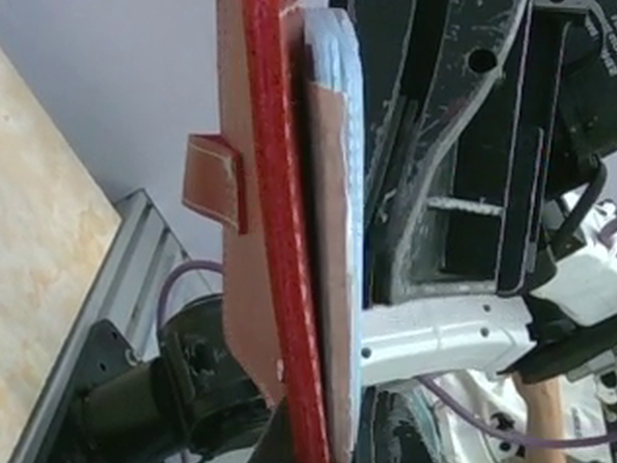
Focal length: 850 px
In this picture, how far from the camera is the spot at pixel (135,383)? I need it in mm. Its depth is about 525 mm.
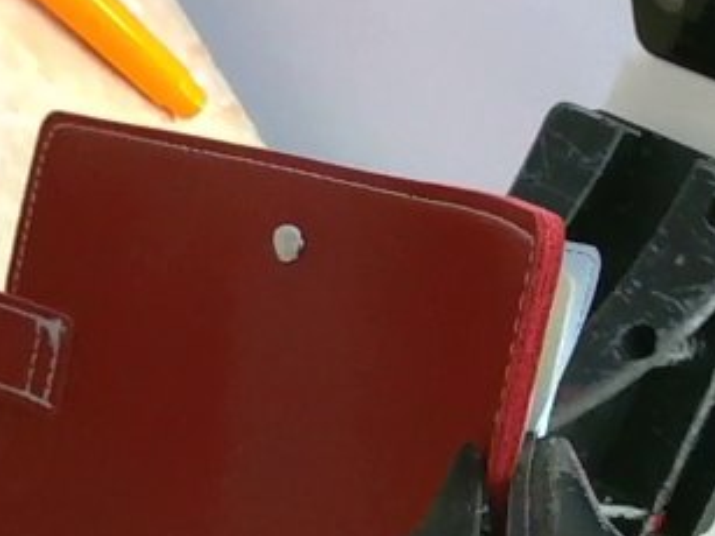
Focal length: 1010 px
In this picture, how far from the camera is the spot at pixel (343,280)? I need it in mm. Its depth is about 161 mm.
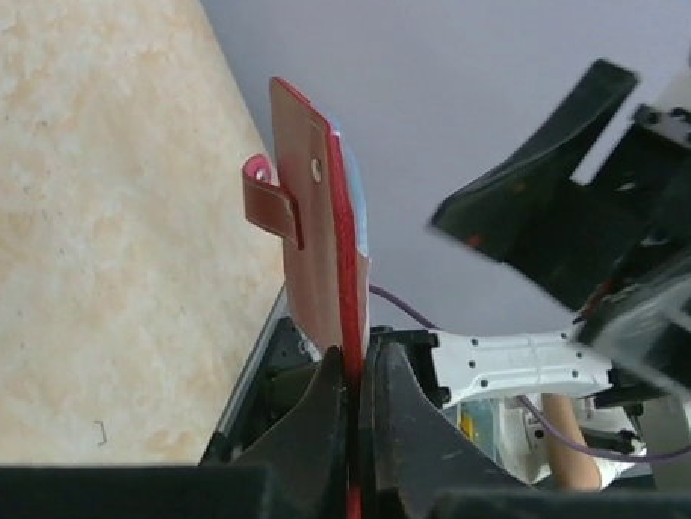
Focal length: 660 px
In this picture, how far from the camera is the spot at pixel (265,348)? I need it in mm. Its depth is about 610 mm.
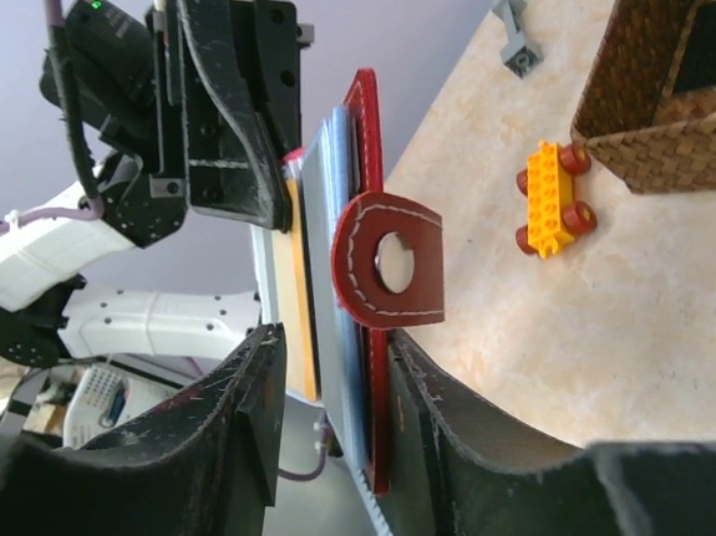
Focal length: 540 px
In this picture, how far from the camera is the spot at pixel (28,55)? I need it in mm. Its depth is about 650 mm.
